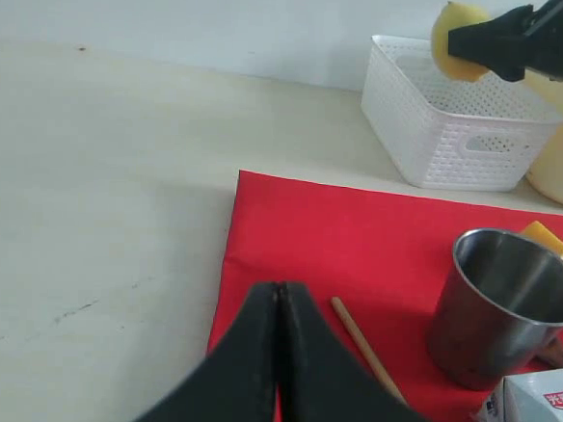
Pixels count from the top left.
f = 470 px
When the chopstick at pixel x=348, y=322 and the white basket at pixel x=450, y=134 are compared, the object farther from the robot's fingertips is the white basket.
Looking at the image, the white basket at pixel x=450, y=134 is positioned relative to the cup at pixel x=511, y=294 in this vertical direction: up.
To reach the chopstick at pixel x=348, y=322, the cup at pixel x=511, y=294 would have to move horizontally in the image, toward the left.
